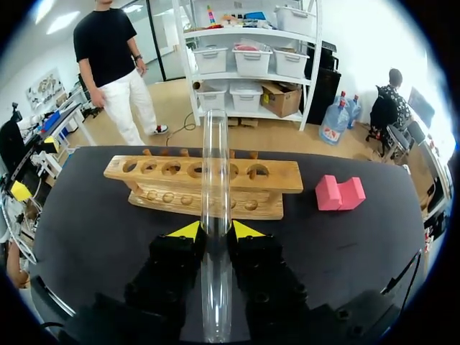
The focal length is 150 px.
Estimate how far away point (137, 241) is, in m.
0.184
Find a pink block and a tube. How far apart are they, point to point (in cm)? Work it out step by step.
Pink block: at (328, 197), depth ~ 17.2 cm
Tube: at (216, 219), depth ~ 10.1 cm
Offset across the image ~ 15.4 cm
Depth offset = 17.2 - 10.1 = 7.1 cm
Total distance = sqrt(offset across the image**2 + depth offset**2) = sqrt(15.4**2 + 7.1**2) = 17.0 cm
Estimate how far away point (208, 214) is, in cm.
10.3
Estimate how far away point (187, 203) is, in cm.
20.8
